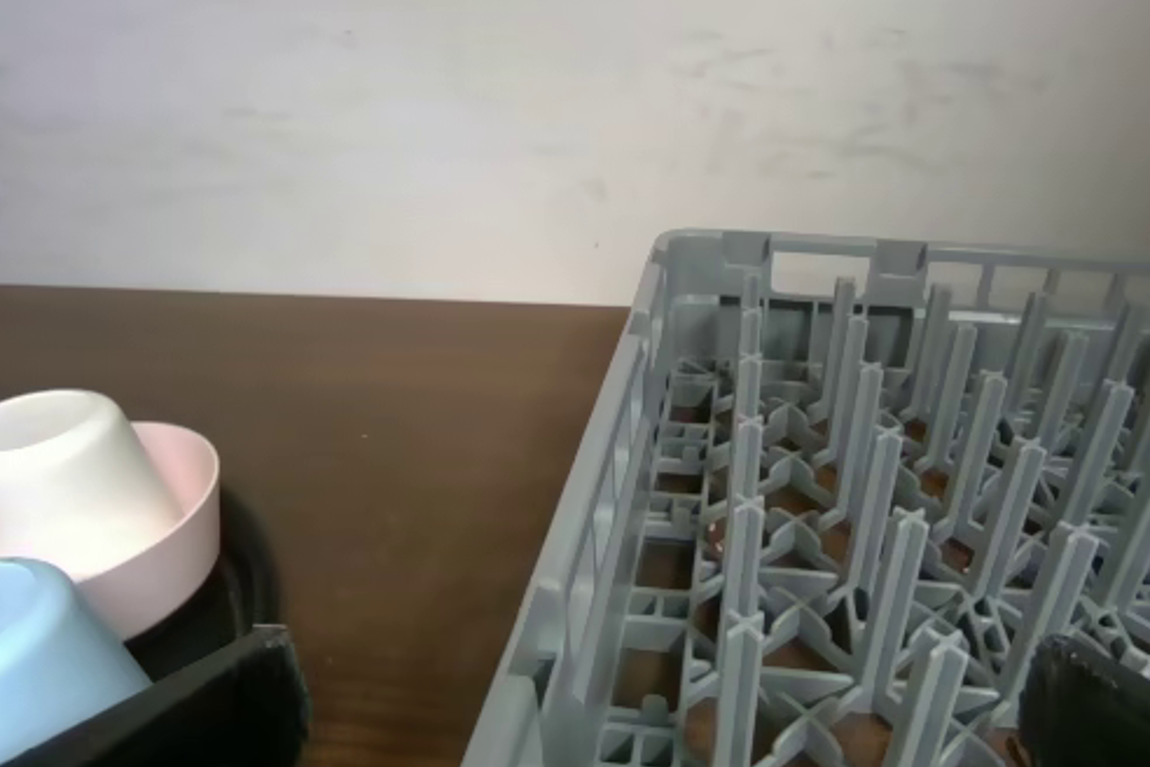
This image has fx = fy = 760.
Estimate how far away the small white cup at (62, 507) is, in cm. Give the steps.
Physical span: about 7.5 cm
Edge pixels: (9, 401), (94, 571)
Span in the image = sqrt((94 - 9)^2 + (571 - 401)^2) = 190 px
Depth = focal length * physical span / span in the image = 760 * 7.5 / 190 = 30.0 cm
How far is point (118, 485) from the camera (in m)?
0.29
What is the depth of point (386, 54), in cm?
54.0
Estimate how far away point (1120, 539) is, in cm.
32.0
